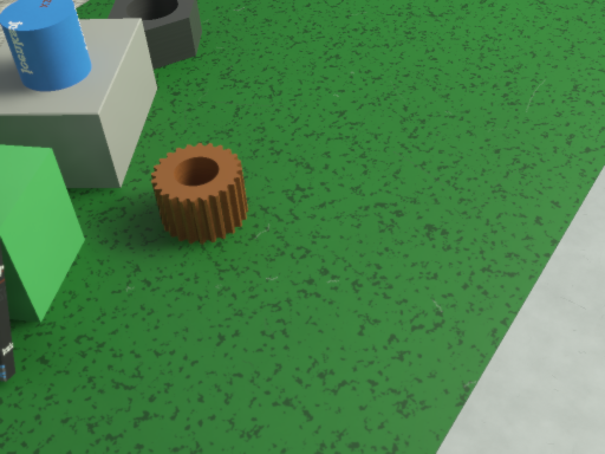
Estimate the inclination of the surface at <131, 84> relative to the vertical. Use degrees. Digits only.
0
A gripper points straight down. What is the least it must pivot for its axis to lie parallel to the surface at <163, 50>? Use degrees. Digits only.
0
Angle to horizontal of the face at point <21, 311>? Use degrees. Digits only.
90
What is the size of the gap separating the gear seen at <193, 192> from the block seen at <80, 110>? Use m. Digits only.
0.022
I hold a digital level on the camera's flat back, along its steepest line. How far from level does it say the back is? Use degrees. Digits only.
46
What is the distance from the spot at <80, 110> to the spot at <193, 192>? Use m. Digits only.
0.053
